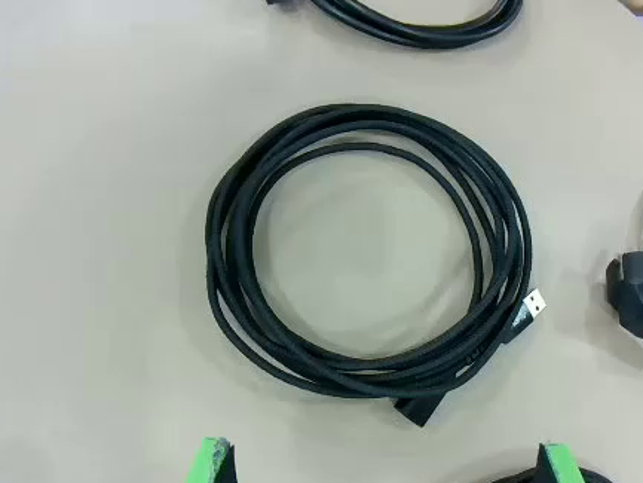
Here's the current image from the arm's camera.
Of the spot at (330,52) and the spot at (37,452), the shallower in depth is the spot at (37,452).
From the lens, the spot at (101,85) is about 0.275 metres away.
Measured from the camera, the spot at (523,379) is 0.256 metres away.
